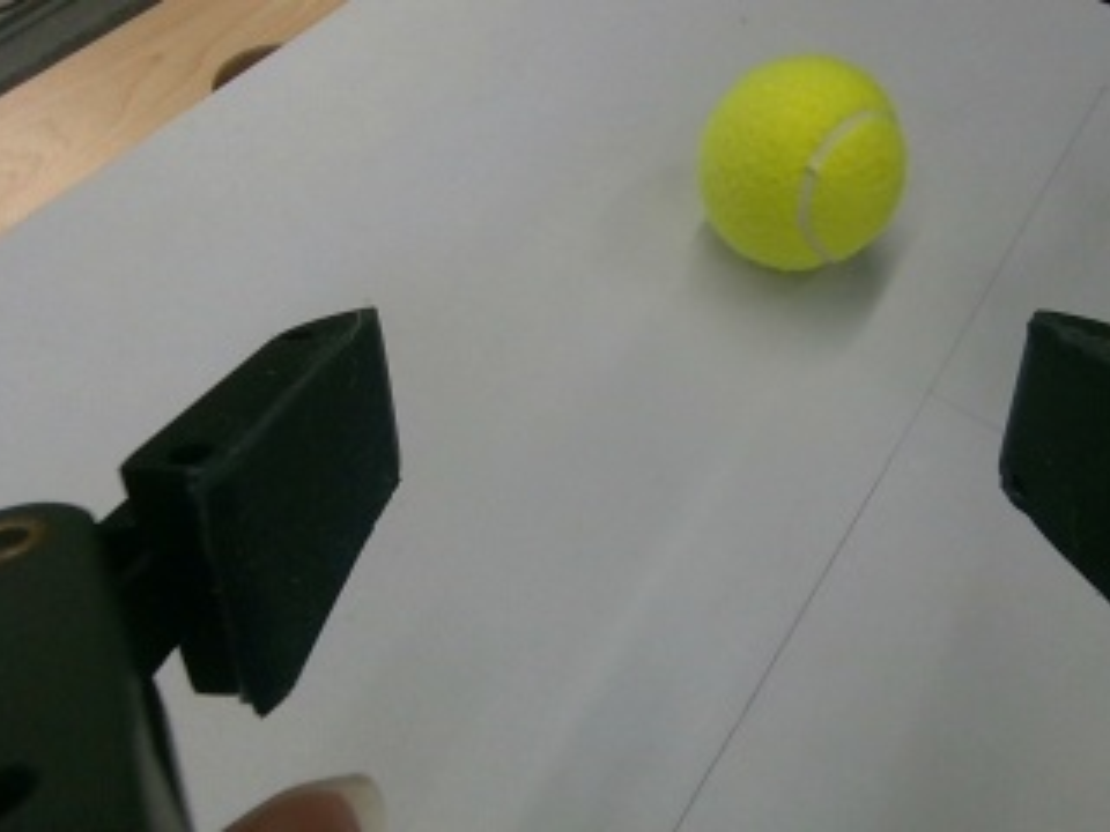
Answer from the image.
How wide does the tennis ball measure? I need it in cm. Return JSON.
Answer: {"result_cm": 6.0}
